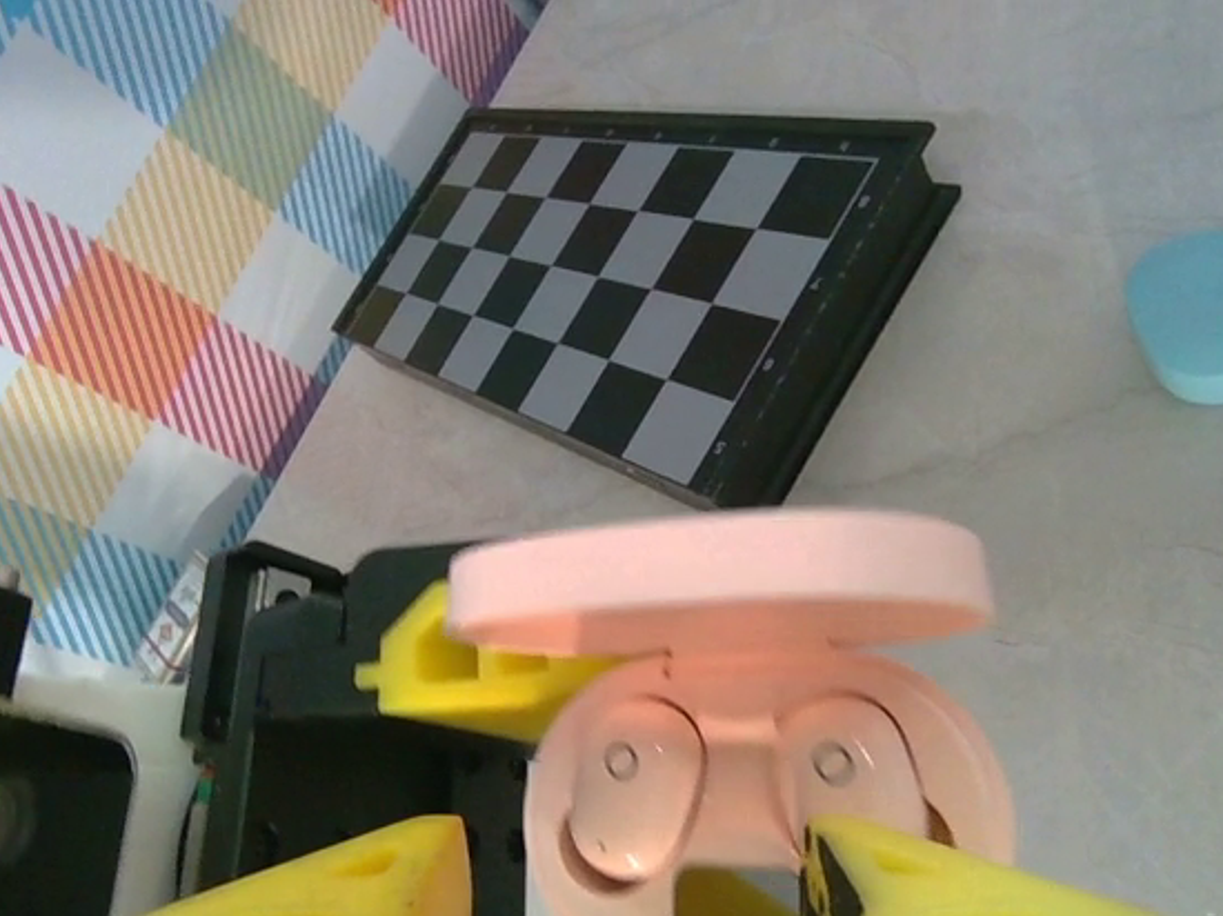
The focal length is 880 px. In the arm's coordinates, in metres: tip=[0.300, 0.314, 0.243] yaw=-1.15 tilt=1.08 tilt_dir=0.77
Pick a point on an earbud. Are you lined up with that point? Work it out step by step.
Earbud: pixel (641, 752)
Going straight down, the gripper lands at: (695, 877)
Error right in the picture: about -0.006 m
Error up in the picture: about 0.015 m
Picture right, in the arm's axes = (cos(yaw), sin(yaw)) = (cos(-1.15), sin(-1.15)) = (0.408, -0.913)
Picture up, in the arm's axes = (-sin(yaw), cos(yaw)) = (0.913, 0.408)
Move = error right * picture right + error up * picture up = -0.006 * (0.408, -0.913) + 0.015 * (0.913, 0.408) = (0.011, 0.012) m
Target = tip + move = (0.300, 0.314) + (0.011, 0.012) = (0.311, 0.326) m
Distance to move = sqrt(0.011^2 + 0.012^2) = 0.016 m
Lined up (within 0.02 m)? 0.016 < 0.02, so yes
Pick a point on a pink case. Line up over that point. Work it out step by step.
Pink case: pixel (746, 723)
Going straight down, the gripper lands at: (695, 877)
Error right in the picture: about 0.009 m
Error up in the picture: about 0.017 m
Picture right, in the arm's axes = (cos(yaw), sin(yaw)) = (cos(-1.15), sin(-1.15)) = (0.408, -0.913)
Picture up, in the arm's axes = (-sin(yaw), cos(yaw)) = (0.913, 0.408)
Move = error right * picture right + error up * picture up = 0.009 * (0.408, -0.913) + 0.017 * (0.913, 0.408) = (0.019, -0.001) m
Target = tip + move = (0.300, 0.314) + (0.019, -0.001) = (0.319, 0.313) m
Distance to move = sqrt(0.019^2 + (-0.001)^2) = 0.019 m
Lined up before moving (within 0.02 m)? 0.019 < 0.02, so yes
